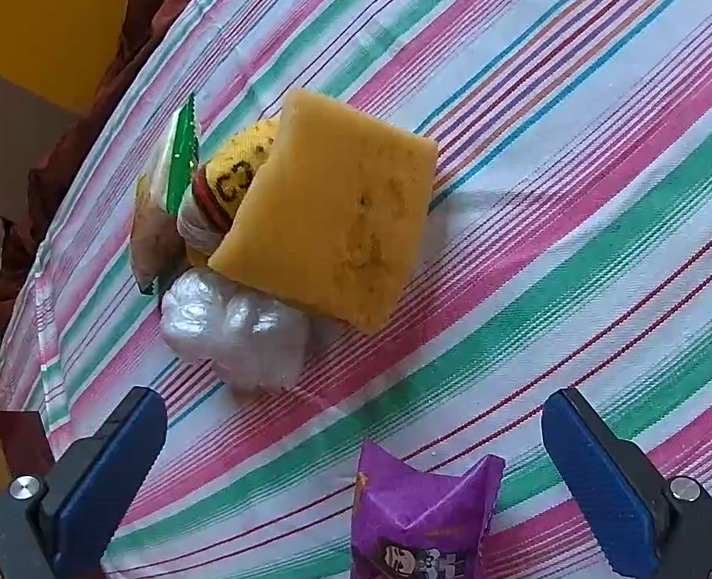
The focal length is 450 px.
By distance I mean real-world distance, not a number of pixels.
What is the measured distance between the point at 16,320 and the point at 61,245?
0.694 feet

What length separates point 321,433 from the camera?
17.4cm

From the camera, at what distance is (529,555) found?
0.393 ft

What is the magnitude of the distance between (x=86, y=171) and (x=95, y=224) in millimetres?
78

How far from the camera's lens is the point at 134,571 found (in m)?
0.24

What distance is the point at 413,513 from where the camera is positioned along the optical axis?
0.374 feet

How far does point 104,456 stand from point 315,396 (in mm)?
109

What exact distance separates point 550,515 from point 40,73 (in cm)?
101.0

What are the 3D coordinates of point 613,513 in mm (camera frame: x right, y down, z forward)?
(52, 46, 73)

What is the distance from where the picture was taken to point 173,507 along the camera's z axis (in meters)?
0.22

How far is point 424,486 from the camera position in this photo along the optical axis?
0.407 feet

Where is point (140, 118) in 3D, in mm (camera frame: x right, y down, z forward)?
(-171, -132, 308)

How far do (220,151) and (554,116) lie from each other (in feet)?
0.40

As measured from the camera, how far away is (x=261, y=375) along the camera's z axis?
0.18 m

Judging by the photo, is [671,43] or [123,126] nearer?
[671,43]

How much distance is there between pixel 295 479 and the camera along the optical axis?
7.01 inches

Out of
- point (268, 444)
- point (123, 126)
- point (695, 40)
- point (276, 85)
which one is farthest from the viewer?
point (123, 126)

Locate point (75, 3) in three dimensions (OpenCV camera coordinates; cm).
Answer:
(-52.2, -51.7, 58.9)

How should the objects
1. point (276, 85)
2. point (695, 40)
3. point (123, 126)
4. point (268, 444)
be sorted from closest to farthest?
point (695, 40)
point (268, 444)
point (276, 85)
point (123, 126)

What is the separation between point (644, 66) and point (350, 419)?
16.7cm

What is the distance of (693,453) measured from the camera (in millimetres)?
97

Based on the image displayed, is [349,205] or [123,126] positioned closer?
[349,205]

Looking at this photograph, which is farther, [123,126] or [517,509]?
[123,126]
